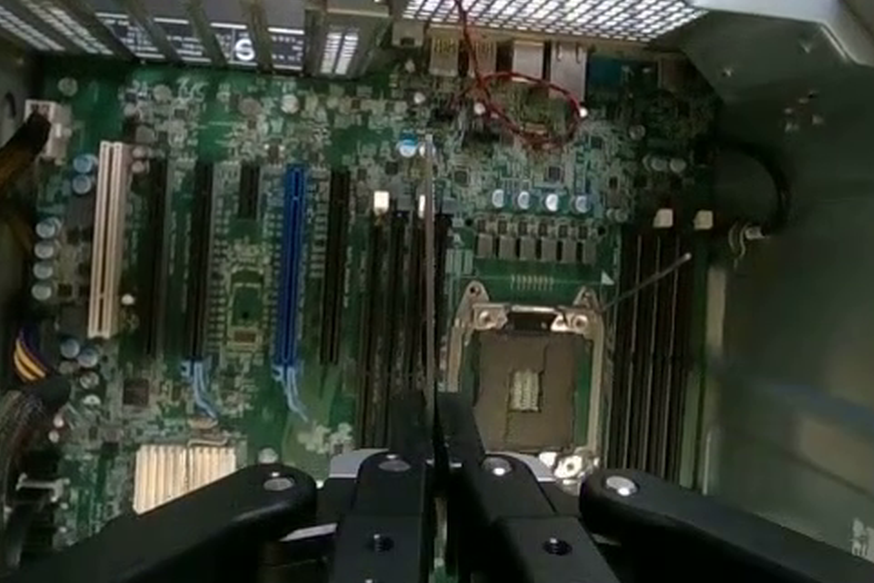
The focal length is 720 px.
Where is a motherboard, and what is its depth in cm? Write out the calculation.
Pixel: (235, 280)
Opposite edges: (31, 302), (616, 298)
Size in the image = sqrt((616 - 31)**2 + (302 - 298)**2) = 585 px
True size ~ 27.7 cm
Depth = focal length * true size / size in the image = 720 * 27.7 / 585 = 34.1 cm
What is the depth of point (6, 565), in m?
0.263
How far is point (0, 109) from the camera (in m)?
0.300
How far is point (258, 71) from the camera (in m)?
0.334
